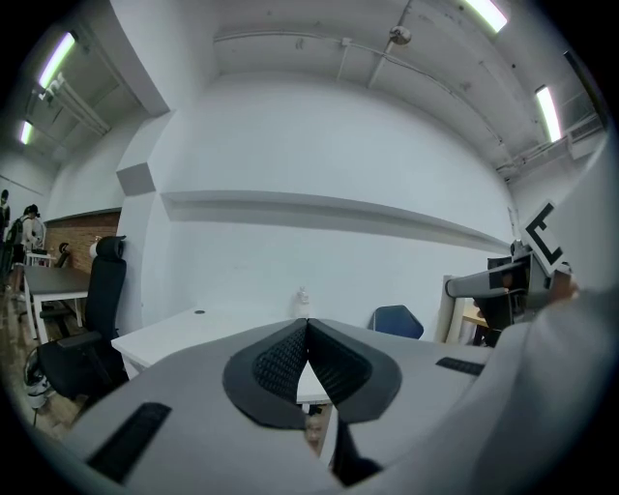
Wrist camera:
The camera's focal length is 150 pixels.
The spot at pixel (397, 250): how much farther than the spot at pixel (322, 366), in meters? The distance from the camera to the spot at pixel (397, 250) exceeds that to the spot at pixel (322, 366) by 0.86 meters.
What depth would a depth sensor at the camera report for the spot at pixel (269, 252), in meters? From the lens, the spot at pixel (269, 252) is about 0.84 meters away.
Tell me how far into the scene the spot at pixel (259, 243) sits, measured from the camera. I need it in meters. Seen from the camera, the spot at pixel (259, 243) lies at a depth of 0.84 meters.
